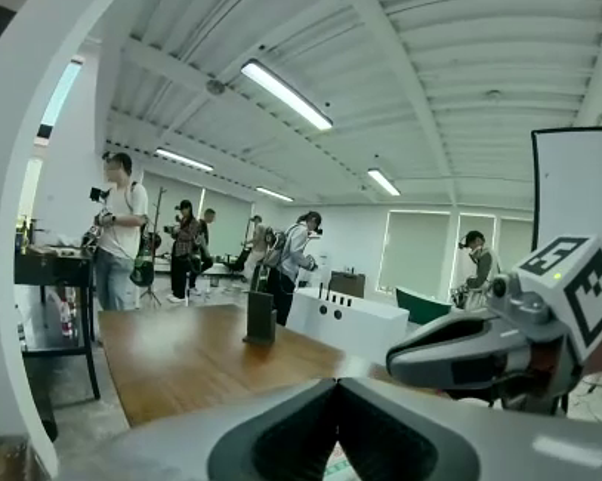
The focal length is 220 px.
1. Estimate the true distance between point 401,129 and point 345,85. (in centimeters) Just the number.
98.3
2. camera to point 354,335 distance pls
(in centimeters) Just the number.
210.7
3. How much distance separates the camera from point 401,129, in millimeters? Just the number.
2607
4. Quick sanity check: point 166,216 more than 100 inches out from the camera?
yes
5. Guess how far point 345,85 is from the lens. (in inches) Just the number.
83.9
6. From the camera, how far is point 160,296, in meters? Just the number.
3.400
